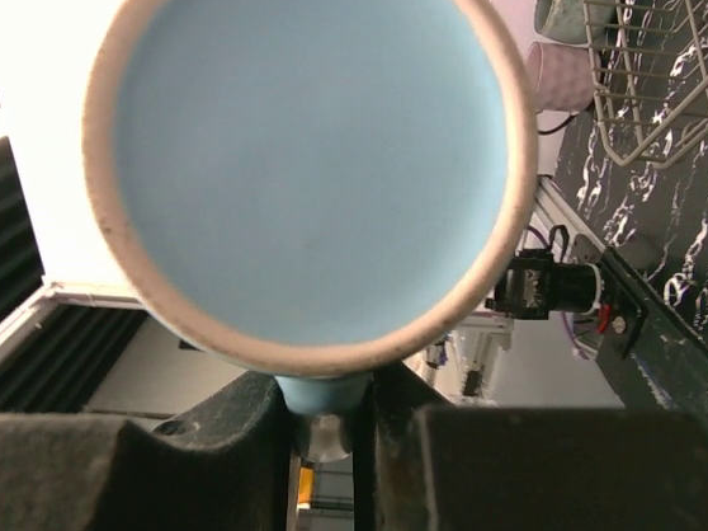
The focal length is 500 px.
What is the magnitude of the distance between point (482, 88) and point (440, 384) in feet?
5.01

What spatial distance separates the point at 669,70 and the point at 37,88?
90.3cm

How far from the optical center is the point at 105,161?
67 mm

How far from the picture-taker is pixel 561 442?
32 mm

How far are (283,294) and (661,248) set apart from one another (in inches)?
21.32

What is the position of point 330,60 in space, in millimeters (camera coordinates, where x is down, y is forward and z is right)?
(-29, 70, -3)

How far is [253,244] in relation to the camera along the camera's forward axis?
68 mm

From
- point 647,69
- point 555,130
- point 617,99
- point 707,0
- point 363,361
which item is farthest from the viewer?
point 555,130

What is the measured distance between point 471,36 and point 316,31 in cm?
2.2

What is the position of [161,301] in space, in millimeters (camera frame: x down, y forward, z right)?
(5, 66, -25)

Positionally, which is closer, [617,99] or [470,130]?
[470,130]

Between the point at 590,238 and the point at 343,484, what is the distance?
2.19m

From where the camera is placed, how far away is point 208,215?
0.07m

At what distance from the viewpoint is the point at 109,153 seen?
67mm

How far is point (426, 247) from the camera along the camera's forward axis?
70 millimetres

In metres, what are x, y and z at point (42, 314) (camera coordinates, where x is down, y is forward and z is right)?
(0.094, 0.954, -0.597)

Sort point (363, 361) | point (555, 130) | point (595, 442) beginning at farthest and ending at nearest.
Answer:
point (555, 130), point (363, 361), point (595, 442)

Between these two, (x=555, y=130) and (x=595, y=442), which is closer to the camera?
(x=595, y=442)

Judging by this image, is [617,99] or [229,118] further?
[617,99]

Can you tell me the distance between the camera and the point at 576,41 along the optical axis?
2.152 feet

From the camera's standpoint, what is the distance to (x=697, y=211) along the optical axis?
1.481ft

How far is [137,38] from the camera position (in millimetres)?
68
